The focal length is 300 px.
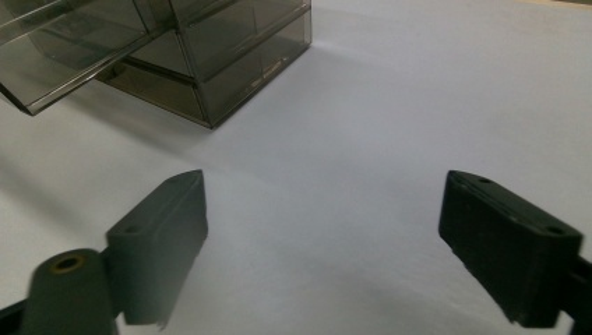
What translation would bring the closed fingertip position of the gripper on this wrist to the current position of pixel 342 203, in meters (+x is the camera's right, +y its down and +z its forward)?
(0.016, 0.013, 0.050)

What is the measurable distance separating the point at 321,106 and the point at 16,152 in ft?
0.701

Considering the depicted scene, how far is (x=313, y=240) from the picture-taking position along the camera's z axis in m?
0.149

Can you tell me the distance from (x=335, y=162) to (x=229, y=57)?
0.095m

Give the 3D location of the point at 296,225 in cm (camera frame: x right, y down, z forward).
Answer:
(0.1, 3.0, 15.6)

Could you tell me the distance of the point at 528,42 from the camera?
0.252m

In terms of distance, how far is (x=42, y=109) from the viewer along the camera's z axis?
120mm

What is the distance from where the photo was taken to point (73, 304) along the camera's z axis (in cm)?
4.7

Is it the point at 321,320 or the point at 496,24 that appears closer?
the point at 321,320

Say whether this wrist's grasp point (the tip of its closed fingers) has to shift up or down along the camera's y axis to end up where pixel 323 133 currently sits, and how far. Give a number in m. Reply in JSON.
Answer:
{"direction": "up", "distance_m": 0.029}

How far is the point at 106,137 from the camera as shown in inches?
8.33

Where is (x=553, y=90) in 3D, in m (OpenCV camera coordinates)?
(0.180, -0.054, 0.210)

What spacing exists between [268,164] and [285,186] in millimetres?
20

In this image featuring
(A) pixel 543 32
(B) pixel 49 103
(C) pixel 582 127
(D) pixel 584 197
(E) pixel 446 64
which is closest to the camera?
(B) pixel 49 103

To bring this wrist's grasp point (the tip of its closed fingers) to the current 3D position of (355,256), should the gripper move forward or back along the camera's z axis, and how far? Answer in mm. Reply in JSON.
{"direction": "forward", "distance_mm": 30}

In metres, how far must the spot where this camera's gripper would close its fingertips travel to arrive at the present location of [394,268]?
0.059

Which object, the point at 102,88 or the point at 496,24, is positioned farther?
the point at 496,24

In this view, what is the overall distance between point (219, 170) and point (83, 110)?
13.8cm

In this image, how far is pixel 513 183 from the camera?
6.41 inches

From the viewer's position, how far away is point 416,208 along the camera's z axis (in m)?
0.157

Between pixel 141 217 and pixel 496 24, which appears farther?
pixel 496 24

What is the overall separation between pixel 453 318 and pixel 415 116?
12.6 cm

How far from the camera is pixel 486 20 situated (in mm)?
283

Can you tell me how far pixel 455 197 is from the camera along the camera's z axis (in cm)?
8.9

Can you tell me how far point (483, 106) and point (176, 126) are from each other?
212 millimetres

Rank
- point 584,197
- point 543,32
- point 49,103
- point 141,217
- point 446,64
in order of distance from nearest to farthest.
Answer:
1. point 141,217
2. point 49,103
3. point 584,197
4. point 446,64
5. point 543,32

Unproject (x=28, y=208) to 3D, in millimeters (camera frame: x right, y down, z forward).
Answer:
(-155, 24, 175)
